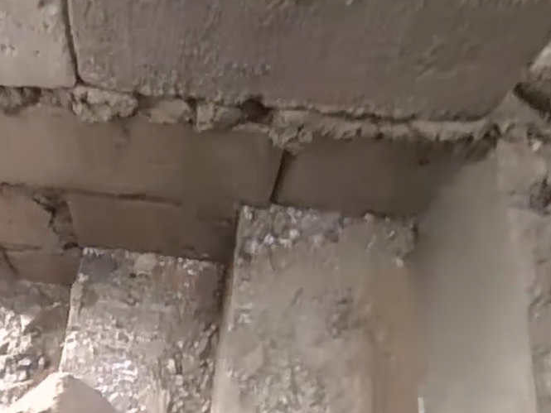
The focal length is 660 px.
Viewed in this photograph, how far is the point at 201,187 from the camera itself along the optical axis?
0.819m

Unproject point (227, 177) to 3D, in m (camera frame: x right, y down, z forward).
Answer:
(-0.059, -0.035, 0.782)

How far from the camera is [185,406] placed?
0.945m

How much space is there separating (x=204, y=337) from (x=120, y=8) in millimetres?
583

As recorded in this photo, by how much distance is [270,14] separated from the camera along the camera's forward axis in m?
0.548

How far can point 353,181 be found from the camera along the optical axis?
88.6 cm

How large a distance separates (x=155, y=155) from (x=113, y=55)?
179 millimetres

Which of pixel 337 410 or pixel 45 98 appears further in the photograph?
pixel 337 410

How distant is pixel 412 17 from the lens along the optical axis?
1.816 feet

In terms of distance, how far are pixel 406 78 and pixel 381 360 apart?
1.138 feet

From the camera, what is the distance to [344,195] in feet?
2.900

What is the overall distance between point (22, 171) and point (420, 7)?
1.702 ft

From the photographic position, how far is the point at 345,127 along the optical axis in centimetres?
69.1

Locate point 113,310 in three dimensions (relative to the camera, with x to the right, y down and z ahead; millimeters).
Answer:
(-247, 158, 981)

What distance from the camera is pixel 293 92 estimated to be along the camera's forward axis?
644mm

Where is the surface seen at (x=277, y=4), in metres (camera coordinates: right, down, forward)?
(-0.001, -0.164, 0.538)

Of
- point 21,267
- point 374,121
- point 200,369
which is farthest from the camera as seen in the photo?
point 21,267

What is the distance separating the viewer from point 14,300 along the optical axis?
1.141m

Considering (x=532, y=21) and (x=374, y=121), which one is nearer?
(x=532, y=21)

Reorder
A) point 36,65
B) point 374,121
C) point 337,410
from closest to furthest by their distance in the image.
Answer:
1. point 36,65
2. point 374,121
3. point 337,410

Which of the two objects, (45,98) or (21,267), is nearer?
(45,98)

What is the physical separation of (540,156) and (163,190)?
421 millimetres

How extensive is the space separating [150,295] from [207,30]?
1.772 feet
